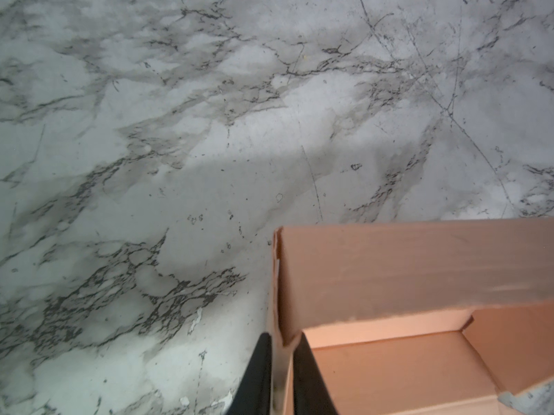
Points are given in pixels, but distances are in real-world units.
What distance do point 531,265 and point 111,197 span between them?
0.702 feet

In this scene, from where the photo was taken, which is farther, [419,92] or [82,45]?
[419,92]

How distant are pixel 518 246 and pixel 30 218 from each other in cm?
25.2

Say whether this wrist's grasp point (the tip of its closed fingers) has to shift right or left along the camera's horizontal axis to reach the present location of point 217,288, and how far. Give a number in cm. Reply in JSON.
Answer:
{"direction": "left", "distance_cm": 3.9}

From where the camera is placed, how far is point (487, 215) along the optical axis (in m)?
0.188

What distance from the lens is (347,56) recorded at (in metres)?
0.192

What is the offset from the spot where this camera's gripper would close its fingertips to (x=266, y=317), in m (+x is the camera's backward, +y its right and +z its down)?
(-0.059, -0.008, 0.015)

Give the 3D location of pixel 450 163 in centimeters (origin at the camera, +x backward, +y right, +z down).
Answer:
(-19.1, 14.4, -3.4)

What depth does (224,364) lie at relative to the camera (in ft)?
0.475

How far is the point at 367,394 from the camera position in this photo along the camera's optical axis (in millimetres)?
135

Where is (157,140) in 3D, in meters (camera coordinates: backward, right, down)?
(-0.161, -0.081, -0.043)

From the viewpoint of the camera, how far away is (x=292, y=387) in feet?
0.250

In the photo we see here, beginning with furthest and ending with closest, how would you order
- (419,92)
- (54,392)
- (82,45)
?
(419,92) > (82,45) > (54,392)

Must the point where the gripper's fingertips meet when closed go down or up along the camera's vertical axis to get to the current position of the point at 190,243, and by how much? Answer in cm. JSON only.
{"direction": "up", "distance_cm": 3.1}

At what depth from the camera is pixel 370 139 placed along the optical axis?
0.184 m

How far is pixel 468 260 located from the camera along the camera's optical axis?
0.276 feet

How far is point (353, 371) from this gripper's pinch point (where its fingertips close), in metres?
0.080

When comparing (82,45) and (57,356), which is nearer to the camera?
(57,356)

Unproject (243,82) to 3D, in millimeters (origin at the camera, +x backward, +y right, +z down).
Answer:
(-176, -24, -87)

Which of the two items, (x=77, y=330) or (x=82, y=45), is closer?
(x=77, y=330)

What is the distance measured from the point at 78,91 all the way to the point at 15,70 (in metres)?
0.038

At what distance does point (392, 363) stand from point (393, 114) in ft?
0.567

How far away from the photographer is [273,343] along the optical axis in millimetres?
74

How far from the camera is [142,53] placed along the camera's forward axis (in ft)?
0.554

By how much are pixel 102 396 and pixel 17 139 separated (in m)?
0.155

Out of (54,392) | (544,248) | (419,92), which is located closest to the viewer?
(544,248)

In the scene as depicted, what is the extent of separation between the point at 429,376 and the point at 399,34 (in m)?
0.250
